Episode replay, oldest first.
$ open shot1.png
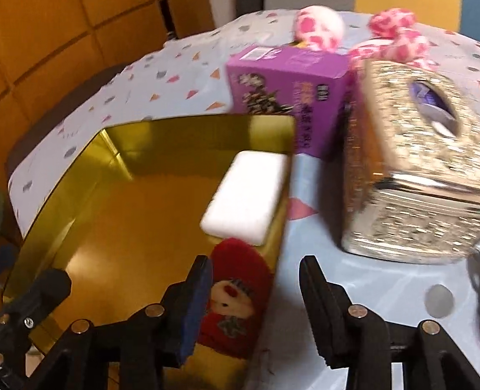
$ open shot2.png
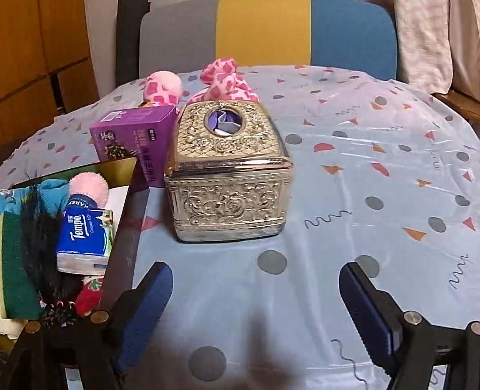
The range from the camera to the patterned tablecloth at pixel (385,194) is 335 millimetres.
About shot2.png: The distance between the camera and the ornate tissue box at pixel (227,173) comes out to 222 millimetres.
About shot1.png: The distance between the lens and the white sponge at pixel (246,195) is 229 millimetres.
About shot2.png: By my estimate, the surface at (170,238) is 284 millimetres from the camera.
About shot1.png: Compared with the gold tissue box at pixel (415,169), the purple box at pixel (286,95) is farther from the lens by 111 millimetres.
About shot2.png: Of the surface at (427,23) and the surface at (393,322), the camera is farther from the surface at (427,23).
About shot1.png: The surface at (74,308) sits 211 millimetres from the camera.
